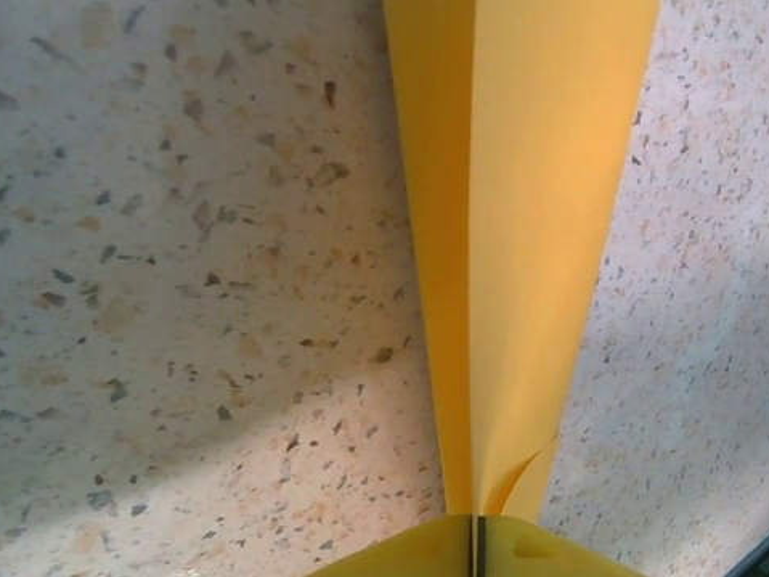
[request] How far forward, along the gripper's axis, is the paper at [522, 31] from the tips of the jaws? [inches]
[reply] 2.0 in
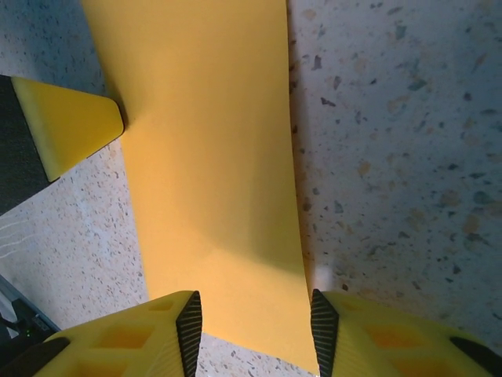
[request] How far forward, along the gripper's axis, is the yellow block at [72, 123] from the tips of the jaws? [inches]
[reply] 1.6 in
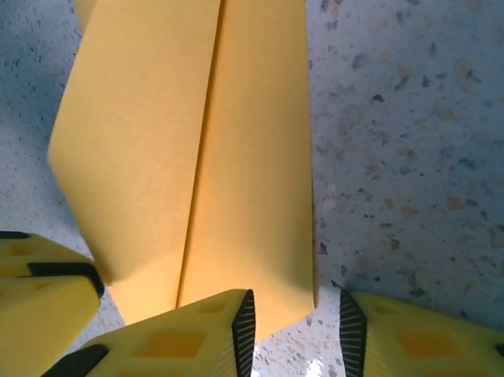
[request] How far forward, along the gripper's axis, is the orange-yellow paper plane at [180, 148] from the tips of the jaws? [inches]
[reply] 1.4 in
